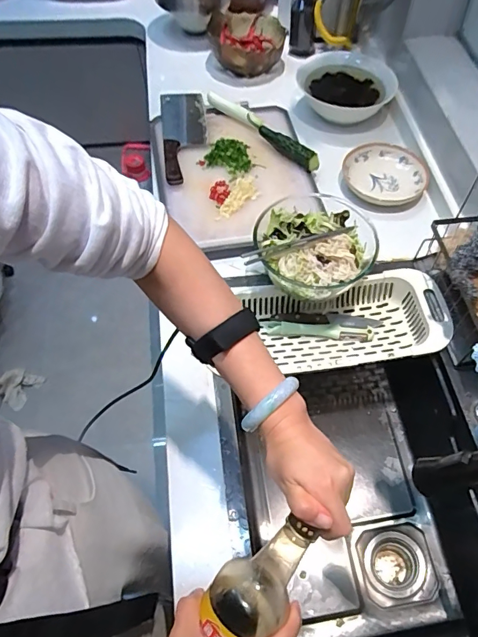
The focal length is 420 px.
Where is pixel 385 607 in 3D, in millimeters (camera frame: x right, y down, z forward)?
(261, 515, 654)

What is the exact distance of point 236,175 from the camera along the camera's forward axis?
0.937 m

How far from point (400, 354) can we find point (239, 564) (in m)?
0.498

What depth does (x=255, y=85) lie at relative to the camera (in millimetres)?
1184

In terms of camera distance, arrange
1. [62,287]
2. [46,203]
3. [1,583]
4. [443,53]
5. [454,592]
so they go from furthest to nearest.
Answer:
[62,287] → [443,53] → [454,592] → [1,583] → [46,203]

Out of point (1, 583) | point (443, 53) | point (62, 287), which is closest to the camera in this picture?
point (1, 583)

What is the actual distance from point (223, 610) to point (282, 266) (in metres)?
0.509

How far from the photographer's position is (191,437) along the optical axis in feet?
2.046

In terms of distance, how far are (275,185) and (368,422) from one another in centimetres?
53.5

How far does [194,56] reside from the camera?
126.5cm

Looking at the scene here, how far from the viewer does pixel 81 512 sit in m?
0.409

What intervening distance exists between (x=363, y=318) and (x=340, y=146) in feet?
1.441

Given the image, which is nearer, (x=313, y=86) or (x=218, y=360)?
(x=218, y=360)

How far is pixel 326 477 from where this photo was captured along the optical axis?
0.331 metres

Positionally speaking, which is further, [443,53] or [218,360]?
[443,53]

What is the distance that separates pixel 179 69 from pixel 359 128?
0.533m

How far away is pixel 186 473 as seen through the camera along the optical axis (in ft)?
1.954

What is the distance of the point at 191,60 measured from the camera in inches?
49.73

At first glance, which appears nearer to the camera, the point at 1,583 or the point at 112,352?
the point at 1,583

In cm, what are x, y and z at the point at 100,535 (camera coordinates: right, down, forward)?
(-14.4, 22.9, 42.2)

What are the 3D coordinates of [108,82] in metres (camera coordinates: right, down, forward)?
(-0.408, -0.734, 1.534)

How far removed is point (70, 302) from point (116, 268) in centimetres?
136.4

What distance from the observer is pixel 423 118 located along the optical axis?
100.0 centimetres
